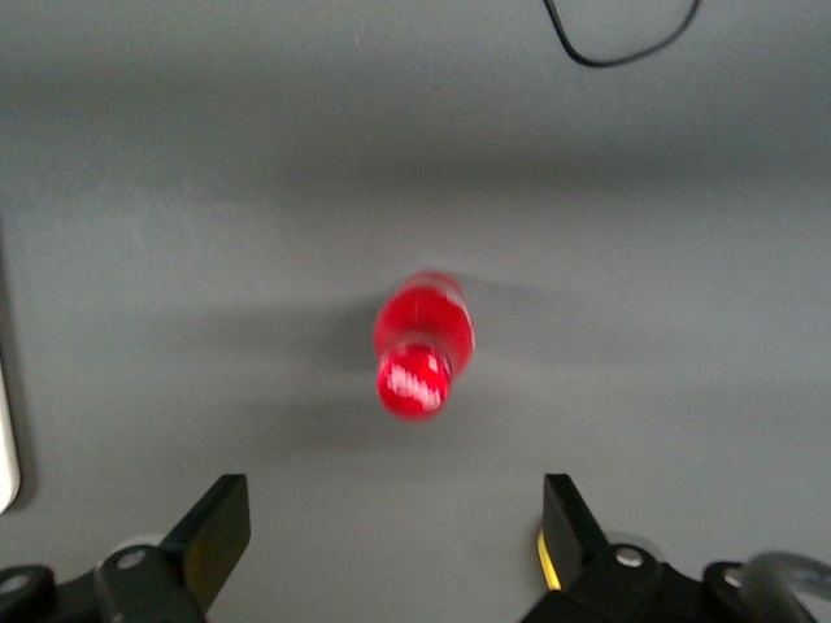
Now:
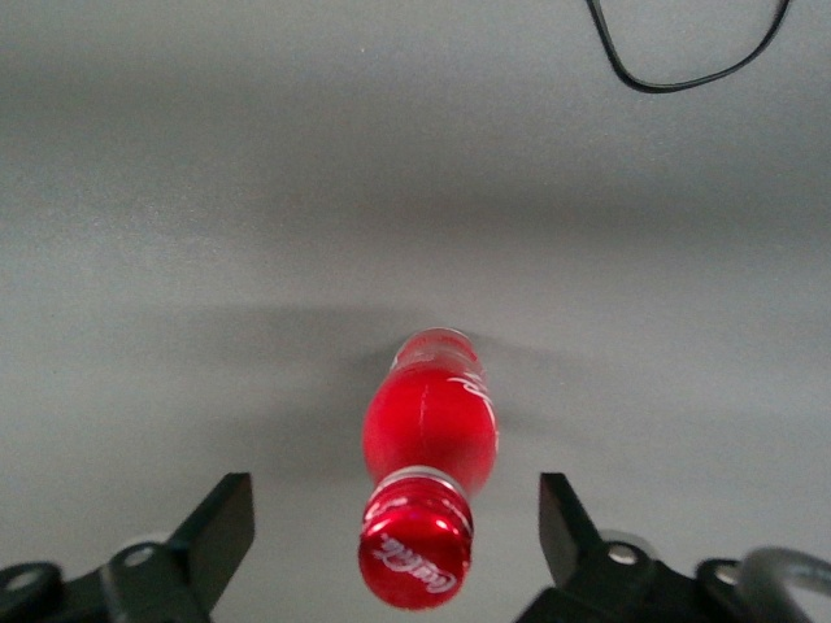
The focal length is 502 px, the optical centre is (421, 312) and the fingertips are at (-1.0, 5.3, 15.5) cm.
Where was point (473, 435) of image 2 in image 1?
[454, 327]
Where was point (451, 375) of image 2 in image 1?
[437, 293]
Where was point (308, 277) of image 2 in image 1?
[319, 232]
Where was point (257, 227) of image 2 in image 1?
[277, 193]
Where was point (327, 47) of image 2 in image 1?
[327, 39]
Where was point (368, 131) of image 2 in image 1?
[364, 109]
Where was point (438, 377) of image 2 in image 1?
[427, 294]
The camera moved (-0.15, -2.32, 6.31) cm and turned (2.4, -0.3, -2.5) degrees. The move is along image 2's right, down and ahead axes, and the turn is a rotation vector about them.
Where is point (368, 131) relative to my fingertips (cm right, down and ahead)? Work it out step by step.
In image 1: (364, 109)
Lens distortion: small
Without the rotation = (364, 109) rotated by (-2.4, 0.3, 2.5) degrees = (376, 131)
Disparity in x = 376 - 368 = 8 px, too small to triangulate
Depth ≈ 27.8 cm
Right of the camera = (x - centre x) * depth / focal length = (368 - 421) * 27.8 / 502 = -2.9 cm
Down from the camera = (y - centre y) * depth / focal length = (131 - 312) * 27.8 / 502 = -10.0 cm
Offset = (right, down, depth) - fingertips = (-2.9, -10.0, 27.8) - (-1.0, 5.3, 15.5) = (-1.9, -15.3, 12.3) cm
Is that point where the fingertips would close? no
